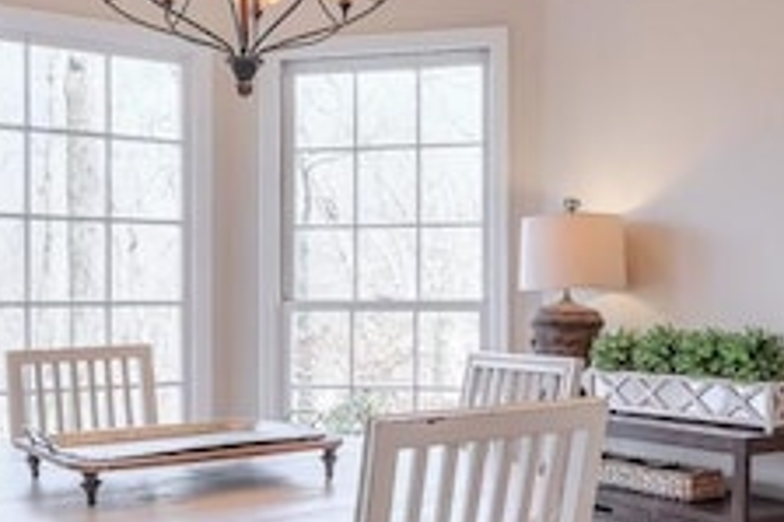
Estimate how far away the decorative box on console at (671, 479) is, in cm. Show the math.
Edges: (600, 472), (728, 489)
True size ≈ 35.2 cm
Size in the image = √((728 - 600)² + (489 - 472)²) = 129 px
Focal length ≈ 1060 px
Depth = focal length · true size / size in the image = 1060 · 35.2 / 129 = 289.2 cm
